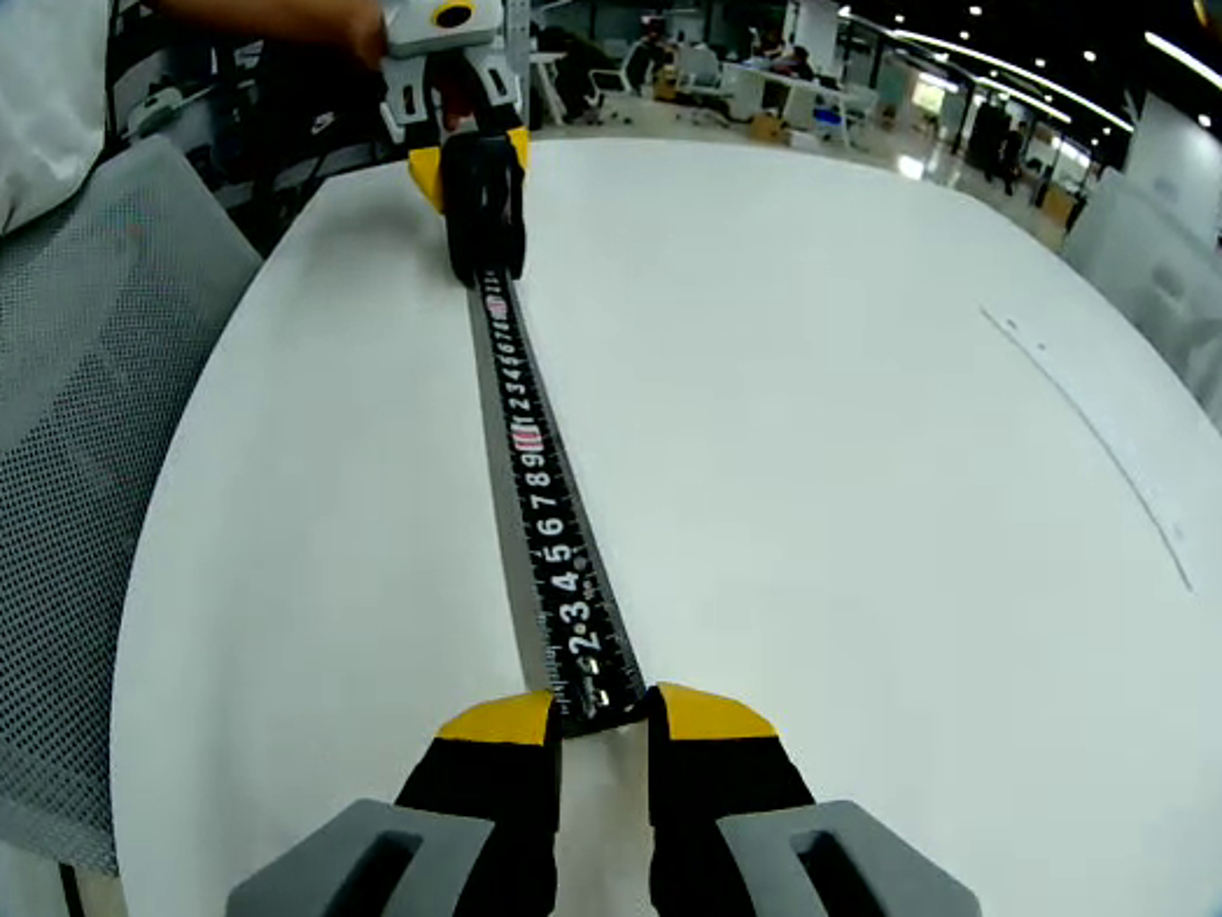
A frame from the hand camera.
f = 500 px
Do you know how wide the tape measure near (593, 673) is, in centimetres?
2.7 cm
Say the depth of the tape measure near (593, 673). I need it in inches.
4.7 in
